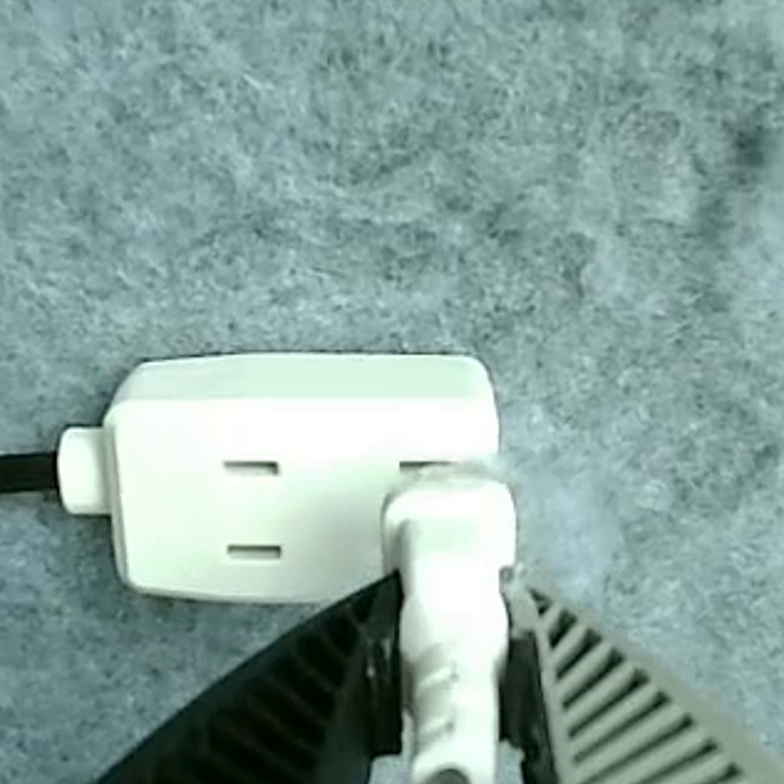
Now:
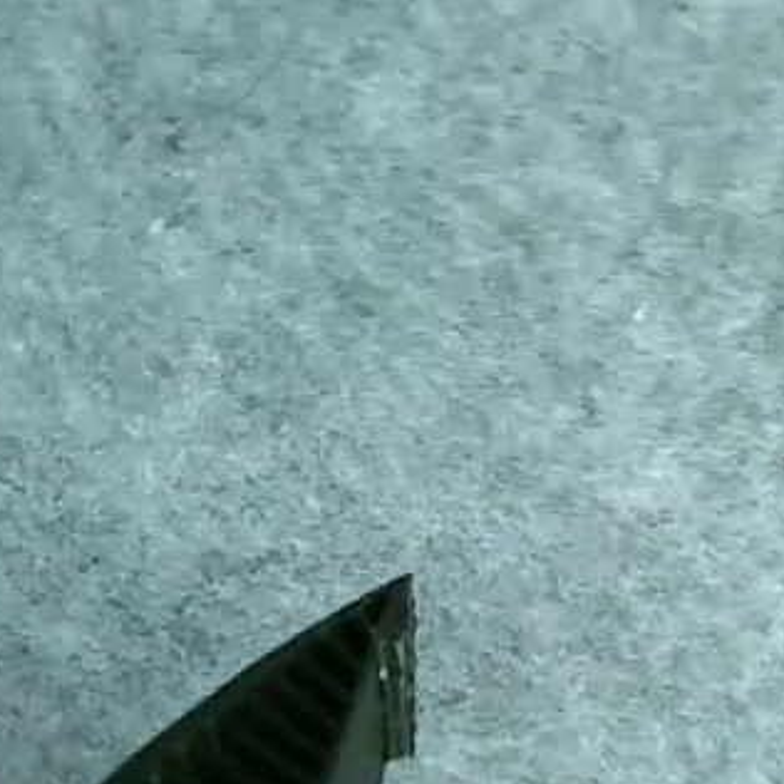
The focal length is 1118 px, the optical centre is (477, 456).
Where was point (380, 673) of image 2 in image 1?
on the gripper
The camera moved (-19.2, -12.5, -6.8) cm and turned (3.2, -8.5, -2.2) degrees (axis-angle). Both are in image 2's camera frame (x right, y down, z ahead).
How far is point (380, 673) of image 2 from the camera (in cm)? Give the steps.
In image 1: it moves with the camera, so can't triangulate
Estimated depth ≈ 11.8 cm
